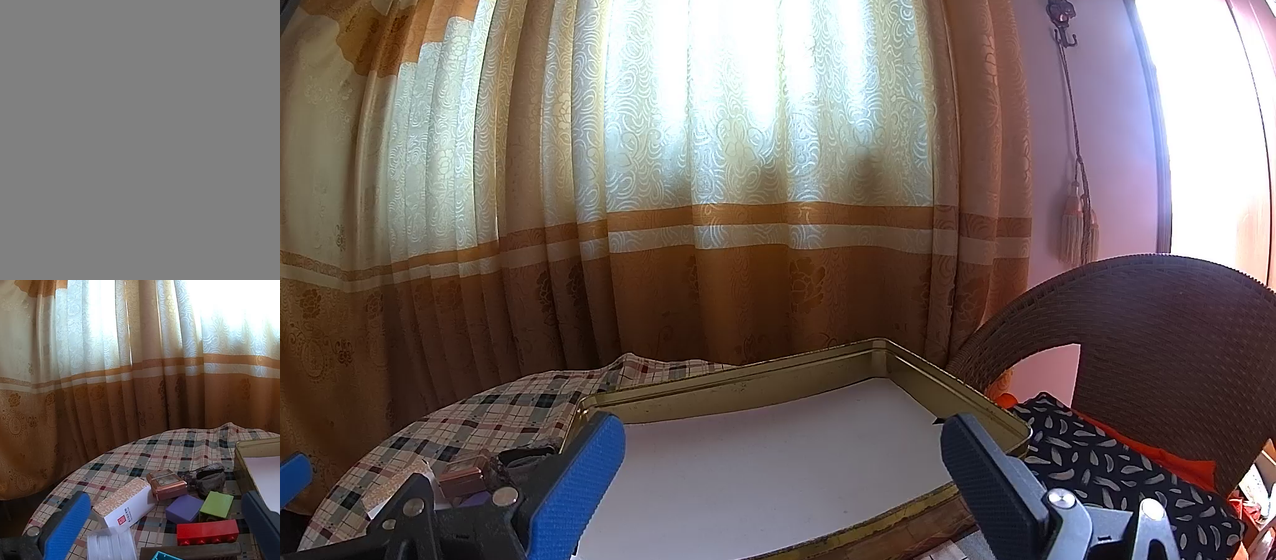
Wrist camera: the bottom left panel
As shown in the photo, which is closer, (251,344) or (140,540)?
(140,540)

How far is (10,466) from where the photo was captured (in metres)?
0.811

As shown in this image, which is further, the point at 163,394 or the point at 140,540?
the point at 163,394

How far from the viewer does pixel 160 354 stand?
0.640 meters

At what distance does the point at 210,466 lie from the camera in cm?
24.7

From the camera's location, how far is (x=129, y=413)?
0.810m

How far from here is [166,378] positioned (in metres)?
0.666

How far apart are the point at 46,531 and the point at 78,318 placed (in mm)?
1098

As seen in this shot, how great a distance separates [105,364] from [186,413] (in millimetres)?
448

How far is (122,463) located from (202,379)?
16.30 inches

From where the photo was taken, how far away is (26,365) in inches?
37.27

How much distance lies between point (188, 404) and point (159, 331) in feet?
0.972

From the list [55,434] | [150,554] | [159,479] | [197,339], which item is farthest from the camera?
[55,434]

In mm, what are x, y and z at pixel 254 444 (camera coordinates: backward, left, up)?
(-262, -195, -38)

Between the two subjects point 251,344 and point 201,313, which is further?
point 201,313

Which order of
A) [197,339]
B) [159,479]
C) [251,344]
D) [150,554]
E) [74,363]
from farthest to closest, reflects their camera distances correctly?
1. [74,363]
2. [197,339]
3. [251,344]
4. [159,479]
5. [150,554]

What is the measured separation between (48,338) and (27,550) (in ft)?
4.392

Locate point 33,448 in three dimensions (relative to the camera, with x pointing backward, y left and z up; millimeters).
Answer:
(-980, 671, -155)

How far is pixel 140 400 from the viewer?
2.452 ft

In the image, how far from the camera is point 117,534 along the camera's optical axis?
169 millimetres

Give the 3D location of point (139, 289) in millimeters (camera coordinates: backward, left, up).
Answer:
(-571, 22, 507)

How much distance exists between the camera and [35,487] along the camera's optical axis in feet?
3.142

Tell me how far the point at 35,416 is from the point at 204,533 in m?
1.146
